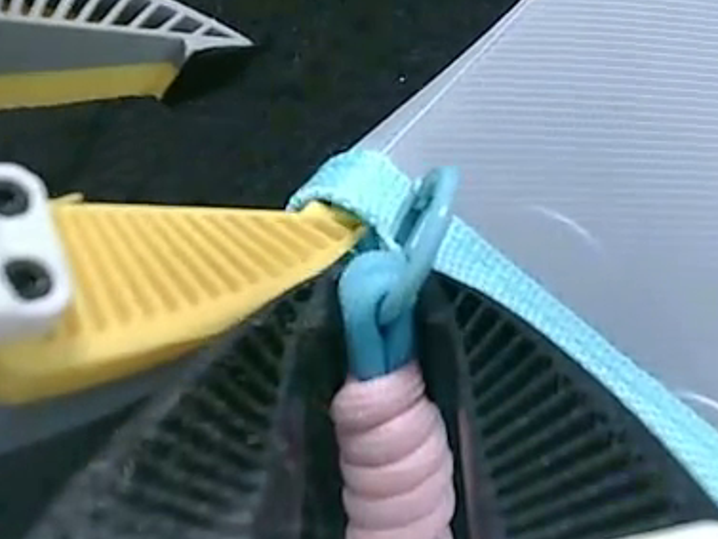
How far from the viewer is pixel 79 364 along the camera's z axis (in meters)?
0.102

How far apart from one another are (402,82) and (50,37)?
111 mm

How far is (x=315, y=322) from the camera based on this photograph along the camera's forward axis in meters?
0.113

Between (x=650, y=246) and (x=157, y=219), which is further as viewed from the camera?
(x=650, y=246)

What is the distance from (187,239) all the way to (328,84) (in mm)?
114

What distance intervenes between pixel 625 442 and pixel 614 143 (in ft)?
0.454

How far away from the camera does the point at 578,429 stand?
98mm

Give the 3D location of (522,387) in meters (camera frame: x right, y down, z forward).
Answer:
(0.020, 0.014, 0.105)

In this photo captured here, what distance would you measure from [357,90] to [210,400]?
13.9 cm

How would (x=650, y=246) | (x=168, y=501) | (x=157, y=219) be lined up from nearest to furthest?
(x=168, y=501)
(x=157, y=219)
(x=650, y=246)

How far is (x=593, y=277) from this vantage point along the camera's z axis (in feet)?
0.668

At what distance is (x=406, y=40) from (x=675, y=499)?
166 millimetres

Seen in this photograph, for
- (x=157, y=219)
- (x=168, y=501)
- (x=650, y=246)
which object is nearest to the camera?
(x=168, y=501)

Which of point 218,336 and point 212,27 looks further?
point 212,27

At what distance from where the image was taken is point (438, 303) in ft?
0.399

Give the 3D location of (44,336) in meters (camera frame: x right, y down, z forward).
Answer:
(-0.034, 0.007, 0.101)

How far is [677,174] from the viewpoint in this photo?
0.706 ft

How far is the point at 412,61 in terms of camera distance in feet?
0.745

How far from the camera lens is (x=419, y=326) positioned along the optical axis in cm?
12.4

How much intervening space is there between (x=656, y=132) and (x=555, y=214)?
3.8 centimetres

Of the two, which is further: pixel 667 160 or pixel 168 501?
pixel 667 160

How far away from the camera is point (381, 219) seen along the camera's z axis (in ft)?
0.439

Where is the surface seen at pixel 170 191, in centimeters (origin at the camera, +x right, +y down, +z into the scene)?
(-4.6, -1.9, 21.8)
